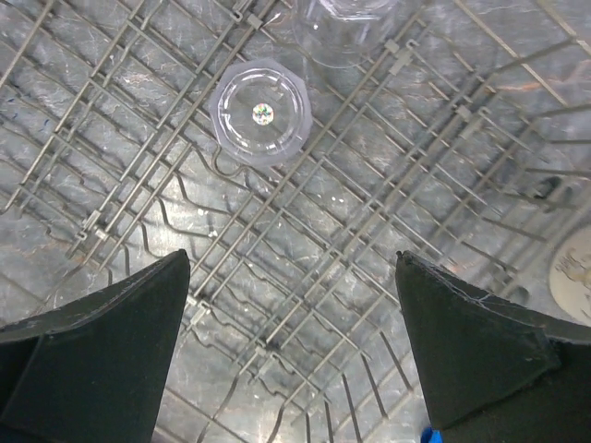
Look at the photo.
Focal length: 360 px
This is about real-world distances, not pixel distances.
<question>Based on this photo, what's the distance between point <70, 346> and point <311, 269>?</question>
<answer>around 28.4 cm</answer>
<question>Camera distance of point <311, 269>?</question>
<answer>around 34.8 cm</answer>
<question>Let me know the depth of point <464, 79>.</question>
<answer>around 31.3 cm</answer>
<question>Is it the case that point <48, 220> is closer to the camera than point <70, 346>?</question>
<answer>no</answer>
<question>How far is point <370, 340> away from point <168, 214>?</question>
<answer>around 23.4 cm</answer>
